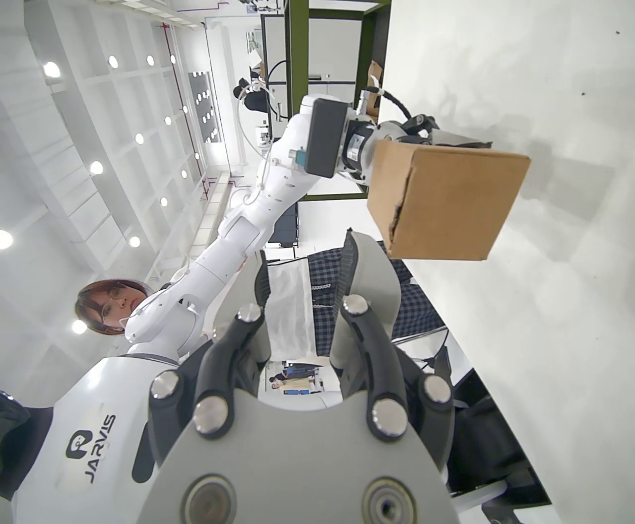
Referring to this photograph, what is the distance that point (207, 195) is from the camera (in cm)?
678.1

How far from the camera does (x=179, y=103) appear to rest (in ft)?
20.115

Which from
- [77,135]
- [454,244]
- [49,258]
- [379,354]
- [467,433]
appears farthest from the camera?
[77,135]

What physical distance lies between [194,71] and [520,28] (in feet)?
25.927

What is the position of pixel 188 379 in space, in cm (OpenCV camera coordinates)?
(-3.7, 3.8, 7.0)

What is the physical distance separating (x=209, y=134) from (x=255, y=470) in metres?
7.782

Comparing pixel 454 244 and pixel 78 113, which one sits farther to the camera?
pixel 78 113

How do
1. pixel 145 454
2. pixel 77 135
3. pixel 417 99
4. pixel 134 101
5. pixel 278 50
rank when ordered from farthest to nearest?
pixel 134 101, pixel 77 135, pixel 278 50, pixel 417 99, pixel 145 454

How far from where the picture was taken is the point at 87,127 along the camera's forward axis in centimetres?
368.2

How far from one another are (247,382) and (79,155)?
5.561 metres

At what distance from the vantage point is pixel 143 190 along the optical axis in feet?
15.908

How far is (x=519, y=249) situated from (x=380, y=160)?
0.181 meters

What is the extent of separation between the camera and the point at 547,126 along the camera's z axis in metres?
0.193

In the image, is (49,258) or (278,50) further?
(49,258)

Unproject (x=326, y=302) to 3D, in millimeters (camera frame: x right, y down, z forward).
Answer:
(52, 163, 772)

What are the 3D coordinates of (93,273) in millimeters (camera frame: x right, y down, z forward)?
(-3764, 345, 3918)

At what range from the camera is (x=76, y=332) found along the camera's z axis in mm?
3431

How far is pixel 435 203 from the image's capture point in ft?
0.549

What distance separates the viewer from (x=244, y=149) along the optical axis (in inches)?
258.68

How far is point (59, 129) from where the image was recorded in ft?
10.993

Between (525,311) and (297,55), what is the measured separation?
83.1 cm

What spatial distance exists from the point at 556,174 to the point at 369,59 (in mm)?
996

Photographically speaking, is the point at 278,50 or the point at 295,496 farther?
the point at 278,50
